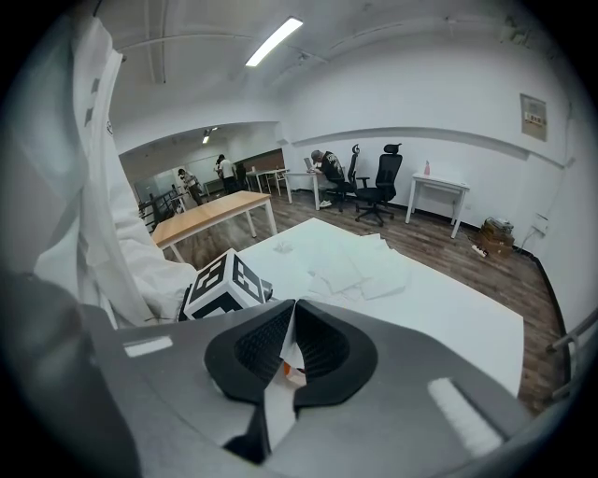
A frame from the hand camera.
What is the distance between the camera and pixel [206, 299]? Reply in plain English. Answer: By my estimate, pixel [206, 299] is 0.11m from the camera.
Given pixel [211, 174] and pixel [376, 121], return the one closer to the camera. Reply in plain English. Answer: For pixel [211, 174] versus pixel [376, 121], closer to the camera is pixel [376, 121].
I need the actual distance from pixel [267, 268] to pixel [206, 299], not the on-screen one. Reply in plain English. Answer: Pixel [267, 268] and pixel [206, 299] are 0.33m apart.
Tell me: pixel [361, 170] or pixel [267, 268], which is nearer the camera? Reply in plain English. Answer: Looking at pixel [361, 170] and pixel [267, 268], what sits nearer the lens is pixel [267, 268].
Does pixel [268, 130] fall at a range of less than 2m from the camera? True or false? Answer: false
